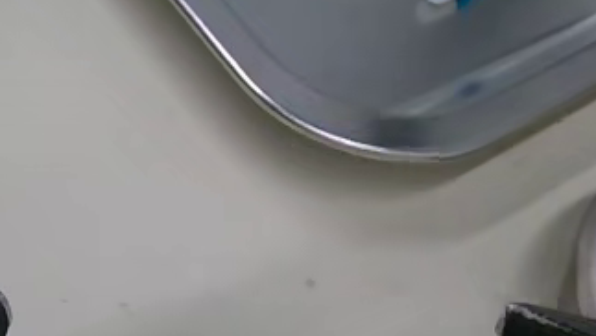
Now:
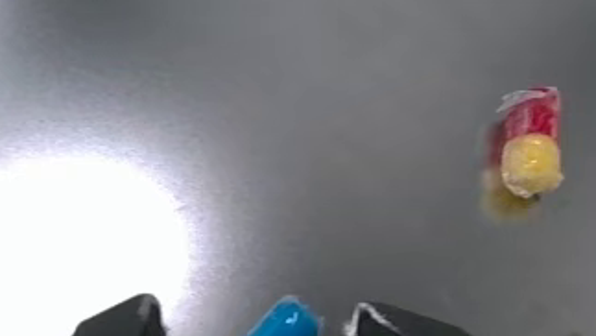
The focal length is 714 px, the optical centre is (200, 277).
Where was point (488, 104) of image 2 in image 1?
out of view
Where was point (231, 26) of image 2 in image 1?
out of view
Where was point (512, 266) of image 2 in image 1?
out of view
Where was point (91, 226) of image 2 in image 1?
out of view
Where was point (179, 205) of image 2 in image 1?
out of view
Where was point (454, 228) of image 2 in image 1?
out of view
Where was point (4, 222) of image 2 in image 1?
out of view
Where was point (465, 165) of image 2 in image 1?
out of view
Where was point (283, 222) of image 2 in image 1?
out of view
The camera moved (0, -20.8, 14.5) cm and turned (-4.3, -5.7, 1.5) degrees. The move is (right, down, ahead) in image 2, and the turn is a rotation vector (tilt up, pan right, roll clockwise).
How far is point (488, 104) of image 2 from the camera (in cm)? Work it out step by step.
Same point in image 1: out of view, so can't triangulate
Estimated depth ≈ 12.2 cm
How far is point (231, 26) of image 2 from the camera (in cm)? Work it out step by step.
Same point in image 1: out of view, so can't triangulate
Estimated depth ≈ 12.6 cm
